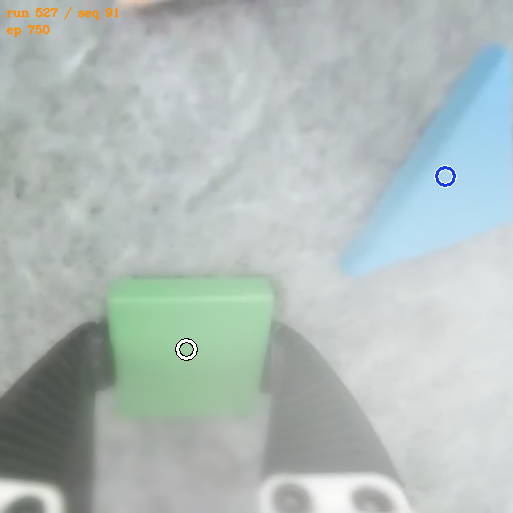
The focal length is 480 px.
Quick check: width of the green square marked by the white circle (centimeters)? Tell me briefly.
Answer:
I'd put it at 3.5 cm.
